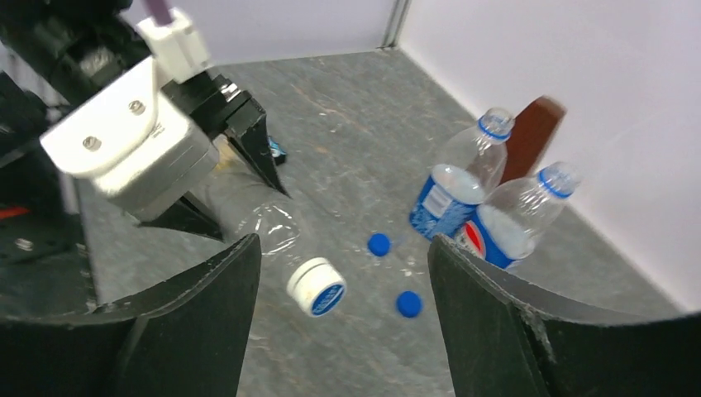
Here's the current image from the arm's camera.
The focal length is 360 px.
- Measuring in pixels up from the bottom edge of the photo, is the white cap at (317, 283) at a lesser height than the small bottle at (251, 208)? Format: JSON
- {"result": "yes"}
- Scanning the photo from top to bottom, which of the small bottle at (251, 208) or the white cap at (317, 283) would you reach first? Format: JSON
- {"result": "the small bottle"}
